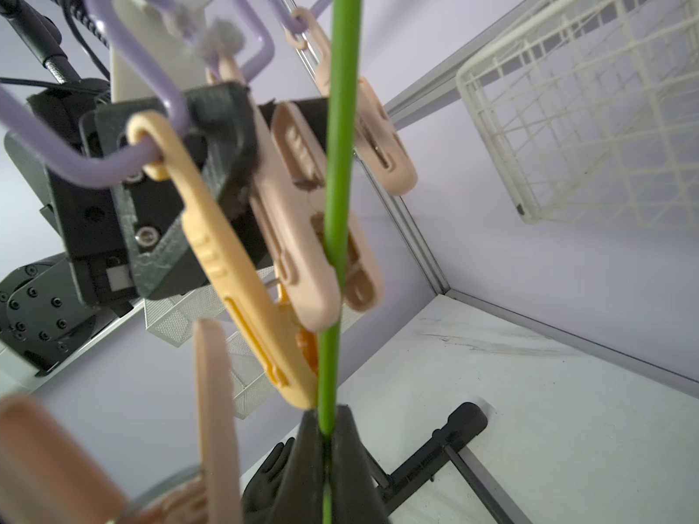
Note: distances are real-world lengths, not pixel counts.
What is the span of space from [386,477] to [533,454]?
181mm

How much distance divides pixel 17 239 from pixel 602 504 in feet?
2.816

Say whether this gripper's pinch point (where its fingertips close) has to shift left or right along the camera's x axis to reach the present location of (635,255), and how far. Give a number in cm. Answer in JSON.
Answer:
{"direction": "right", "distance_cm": 29.4}

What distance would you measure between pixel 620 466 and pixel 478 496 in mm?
141

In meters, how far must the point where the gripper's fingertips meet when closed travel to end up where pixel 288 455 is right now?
0.541

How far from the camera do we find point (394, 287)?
718mm

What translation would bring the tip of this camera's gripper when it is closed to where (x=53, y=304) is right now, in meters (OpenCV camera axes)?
(-0.171, -0.025, 0.066)

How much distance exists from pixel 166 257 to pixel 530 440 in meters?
0.451

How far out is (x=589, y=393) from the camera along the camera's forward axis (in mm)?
388

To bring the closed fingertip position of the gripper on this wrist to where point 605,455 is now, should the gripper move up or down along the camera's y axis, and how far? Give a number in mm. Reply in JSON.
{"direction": "down", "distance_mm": 139}

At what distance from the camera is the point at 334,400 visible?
7.5 centimetres

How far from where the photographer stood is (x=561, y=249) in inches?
15.55

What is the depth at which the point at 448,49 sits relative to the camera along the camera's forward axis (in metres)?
0.337

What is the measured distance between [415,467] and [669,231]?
1.193ft

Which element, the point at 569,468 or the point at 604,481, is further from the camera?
the point at 569,468

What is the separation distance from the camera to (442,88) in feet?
1.164

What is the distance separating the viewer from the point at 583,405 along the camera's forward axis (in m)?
0.382

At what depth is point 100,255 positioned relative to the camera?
111mm

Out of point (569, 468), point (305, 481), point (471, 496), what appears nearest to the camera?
point (305, 481)

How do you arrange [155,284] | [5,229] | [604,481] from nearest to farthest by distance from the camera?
[155,284]
[604,481]
[5,229]

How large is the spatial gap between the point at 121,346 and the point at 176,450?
24.3cm

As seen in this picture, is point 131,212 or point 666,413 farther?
point 666,413

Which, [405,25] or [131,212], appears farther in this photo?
[405,25]

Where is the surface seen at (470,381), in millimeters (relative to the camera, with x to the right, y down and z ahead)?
(188, 175, 488)

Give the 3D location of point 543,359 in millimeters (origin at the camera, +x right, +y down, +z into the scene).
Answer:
(275, 129, 452)

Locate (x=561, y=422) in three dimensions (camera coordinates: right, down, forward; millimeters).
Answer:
(250, 178, 380)

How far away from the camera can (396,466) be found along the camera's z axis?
442 millimetres
